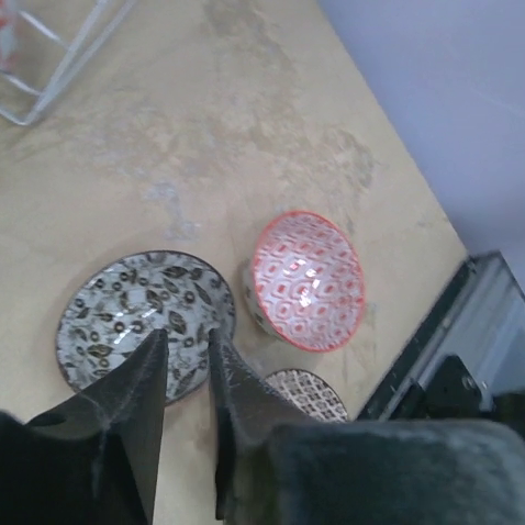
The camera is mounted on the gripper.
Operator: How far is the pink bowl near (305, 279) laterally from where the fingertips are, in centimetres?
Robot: 9.6 centimetres to the right
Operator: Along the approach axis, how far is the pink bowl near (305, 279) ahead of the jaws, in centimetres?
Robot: Around 17.6 centimetres
